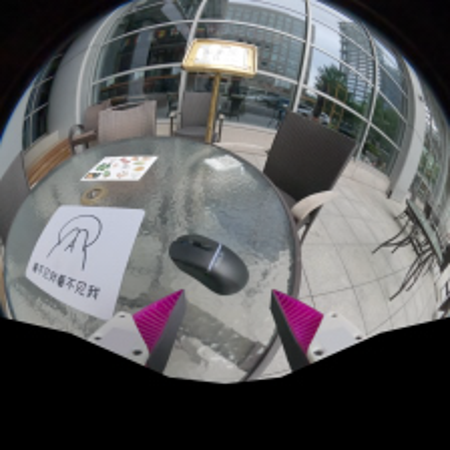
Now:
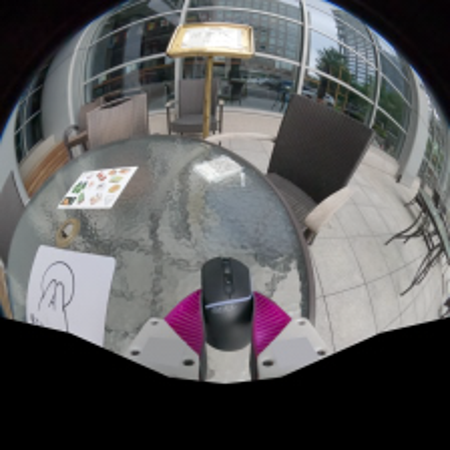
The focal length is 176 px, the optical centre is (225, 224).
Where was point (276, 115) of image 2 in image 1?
[271, 131]
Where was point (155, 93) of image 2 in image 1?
[159, 102]
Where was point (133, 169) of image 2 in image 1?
[154, 158]
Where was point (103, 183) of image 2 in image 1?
[127, 165]
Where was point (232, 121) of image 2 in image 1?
[229, 135]
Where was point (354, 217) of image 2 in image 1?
[342, 228]
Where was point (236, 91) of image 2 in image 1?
[234, 107]
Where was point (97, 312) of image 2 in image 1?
[123, 247]
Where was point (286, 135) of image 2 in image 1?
[278, 147]
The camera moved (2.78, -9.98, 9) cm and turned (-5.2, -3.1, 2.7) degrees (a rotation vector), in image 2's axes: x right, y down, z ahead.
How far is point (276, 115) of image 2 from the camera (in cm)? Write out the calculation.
In image 1: (271, 131)
Lens distortion: too large to triangulate
Depth ≈ 232.3 cm
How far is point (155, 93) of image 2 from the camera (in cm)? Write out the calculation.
In image 1: (159, 102)
Lens distortion: too large to triangulate
Depth ≈ 199.3 cm
